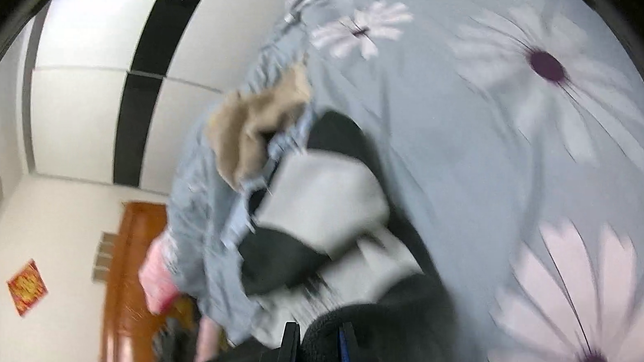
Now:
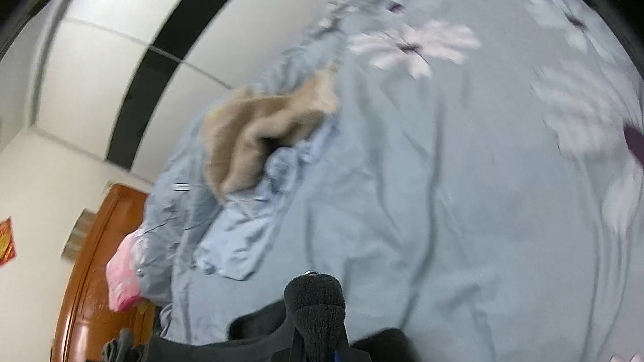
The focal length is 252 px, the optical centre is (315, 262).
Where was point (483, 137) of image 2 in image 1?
[417, 95]
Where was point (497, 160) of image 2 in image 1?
[427, 110]
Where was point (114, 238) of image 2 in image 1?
[138, 250]
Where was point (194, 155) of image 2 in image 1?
[203, 157]
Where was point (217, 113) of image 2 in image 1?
[215, 118]
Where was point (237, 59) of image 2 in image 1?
[217, 62]
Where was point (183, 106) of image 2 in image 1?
[177, 116]
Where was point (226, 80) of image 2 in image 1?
[211, 84]
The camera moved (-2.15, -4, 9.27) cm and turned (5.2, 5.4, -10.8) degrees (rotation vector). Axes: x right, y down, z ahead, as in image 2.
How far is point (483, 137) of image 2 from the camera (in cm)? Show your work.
Match in image 1: (417, 95)
Lens distortion: too large to triangulate
Estimated depth: about 17.0 cm
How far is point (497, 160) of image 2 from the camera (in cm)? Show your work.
Match in image 1: (427, 110)
Lens distortion: too large to triangulate
Estimated depth: about 16.0 cm
